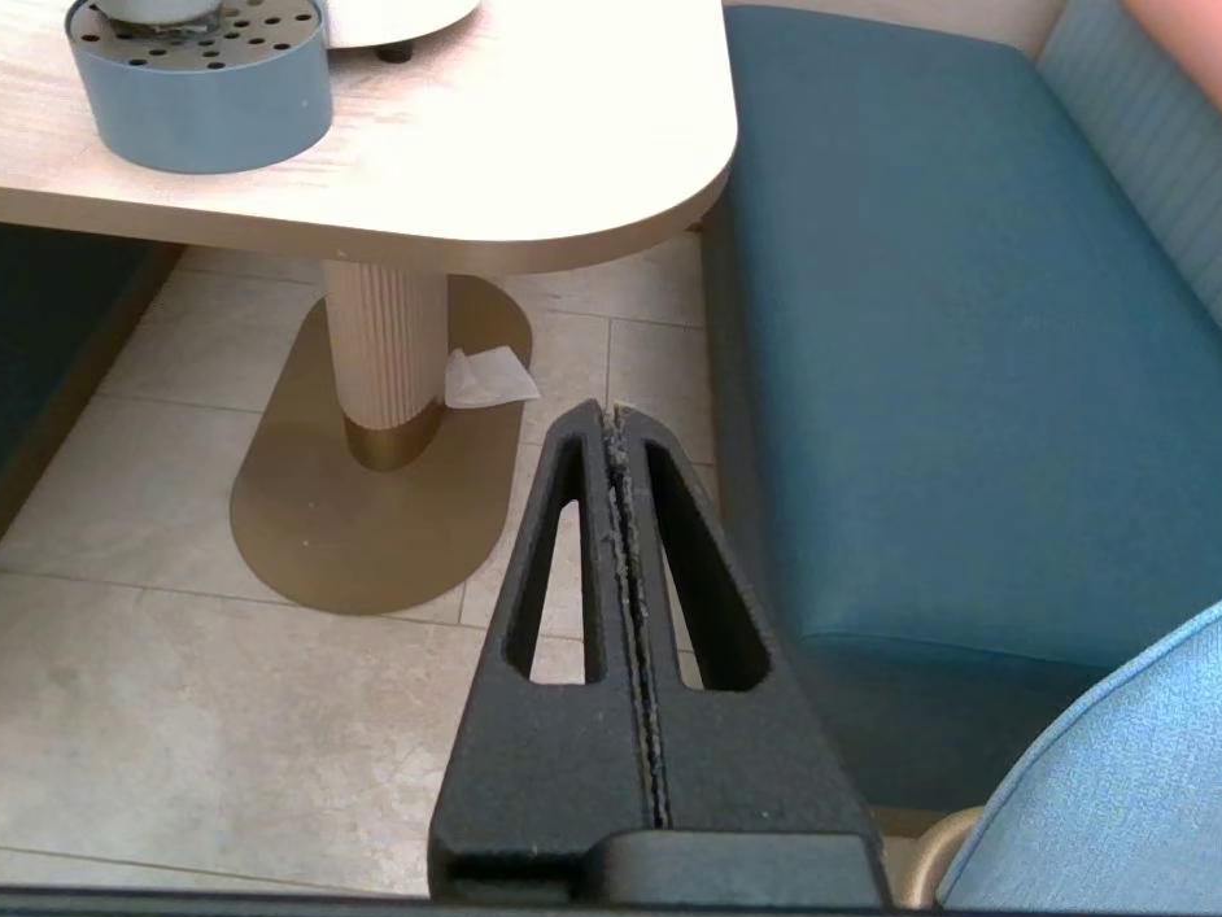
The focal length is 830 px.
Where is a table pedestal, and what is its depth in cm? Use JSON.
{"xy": [379, 468], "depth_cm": 118.3}
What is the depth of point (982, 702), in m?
0.653
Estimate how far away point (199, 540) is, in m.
1.091
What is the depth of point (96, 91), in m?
0.385
